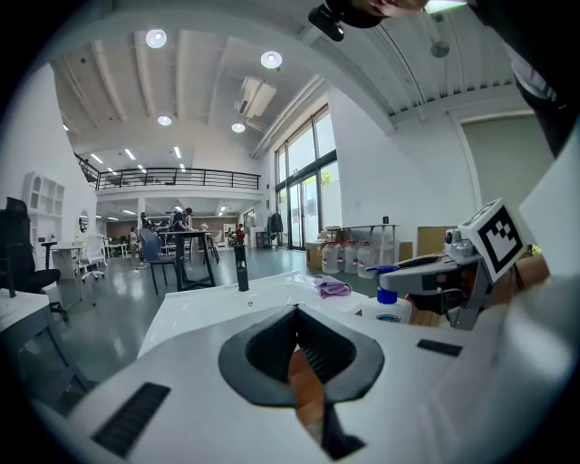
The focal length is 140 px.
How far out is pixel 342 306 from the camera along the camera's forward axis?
1.185 feet

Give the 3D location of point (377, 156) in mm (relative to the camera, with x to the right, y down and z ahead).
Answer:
(1523, -1405, 2005)

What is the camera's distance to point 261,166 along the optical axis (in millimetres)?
6234

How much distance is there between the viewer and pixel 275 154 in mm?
5504

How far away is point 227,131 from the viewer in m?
5.22

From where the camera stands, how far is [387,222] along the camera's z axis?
168.5cm

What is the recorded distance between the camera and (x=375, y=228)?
7.043ft

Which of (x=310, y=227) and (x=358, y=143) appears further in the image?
(x=310, y=227)

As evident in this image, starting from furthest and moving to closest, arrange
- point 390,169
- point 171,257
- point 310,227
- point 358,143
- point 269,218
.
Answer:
point 269,218
point 310,227
point 358,143
point 390,169
point 171,257

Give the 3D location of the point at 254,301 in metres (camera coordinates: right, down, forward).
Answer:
(-0.126, 0.222, 0.424)

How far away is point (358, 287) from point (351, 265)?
21.83 inches

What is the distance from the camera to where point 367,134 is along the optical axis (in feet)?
6.75

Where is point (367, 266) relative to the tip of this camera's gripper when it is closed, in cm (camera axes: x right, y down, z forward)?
(107.8, 40.3, 168.5)

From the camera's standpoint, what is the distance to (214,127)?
4906 mm

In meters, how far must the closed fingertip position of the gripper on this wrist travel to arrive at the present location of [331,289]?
0.35

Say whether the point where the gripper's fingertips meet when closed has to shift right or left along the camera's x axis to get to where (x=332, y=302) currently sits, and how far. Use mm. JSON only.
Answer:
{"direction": "right", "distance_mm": 117}

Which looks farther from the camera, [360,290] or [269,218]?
[269,218]

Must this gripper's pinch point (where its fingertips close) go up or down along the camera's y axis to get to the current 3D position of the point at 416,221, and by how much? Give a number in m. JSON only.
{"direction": "up", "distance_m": 0.258}

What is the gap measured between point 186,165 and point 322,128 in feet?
18.64

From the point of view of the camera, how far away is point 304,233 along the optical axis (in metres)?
4.39

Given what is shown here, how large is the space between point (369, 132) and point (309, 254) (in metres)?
2.65

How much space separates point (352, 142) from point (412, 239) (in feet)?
7.13

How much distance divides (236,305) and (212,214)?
7.60 meters

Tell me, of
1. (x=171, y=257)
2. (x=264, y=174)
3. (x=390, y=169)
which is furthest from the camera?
(x=264, y=174)

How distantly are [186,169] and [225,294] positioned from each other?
650.9 centimetres

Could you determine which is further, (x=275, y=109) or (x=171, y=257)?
(x=275, y=109)

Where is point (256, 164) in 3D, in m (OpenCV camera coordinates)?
(-1.787, -3.544, 6.292)
